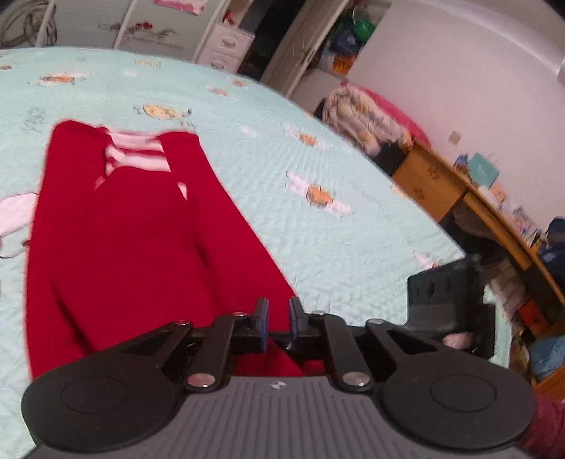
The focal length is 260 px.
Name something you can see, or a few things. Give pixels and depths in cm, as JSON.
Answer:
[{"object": "red sweater", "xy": [141, 247], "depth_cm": 18.2}, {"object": "wooden desk", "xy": [441, 191], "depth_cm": 126.1}, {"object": "pale green quilted bed", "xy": [353, 247], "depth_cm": 39.7}]

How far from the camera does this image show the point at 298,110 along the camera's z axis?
1120 millimetres

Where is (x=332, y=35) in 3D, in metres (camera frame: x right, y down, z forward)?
(0.580, -2.177, 2.137)

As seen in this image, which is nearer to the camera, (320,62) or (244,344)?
(244,344)

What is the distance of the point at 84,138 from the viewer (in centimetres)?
24.2

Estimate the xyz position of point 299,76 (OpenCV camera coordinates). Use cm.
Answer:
(20.8, -159.9, 222.5)

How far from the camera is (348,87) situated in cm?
152.5

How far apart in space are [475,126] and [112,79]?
85.01 inches

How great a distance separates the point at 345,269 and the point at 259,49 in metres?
4.437

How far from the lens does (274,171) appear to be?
1.560 feet

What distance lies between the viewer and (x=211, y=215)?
0.262 metres

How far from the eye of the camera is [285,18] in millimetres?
3020

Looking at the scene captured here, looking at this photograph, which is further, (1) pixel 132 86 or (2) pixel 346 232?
(1) pixel 132 86

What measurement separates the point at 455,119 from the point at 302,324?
85.87 inches

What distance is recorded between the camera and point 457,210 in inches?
49.58

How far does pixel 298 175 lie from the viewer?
0.512m

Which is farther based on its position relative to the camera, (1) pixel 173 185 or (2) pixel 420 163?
(2) pixel 420 163

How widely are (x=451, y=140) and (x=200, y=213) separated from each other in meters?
2.060
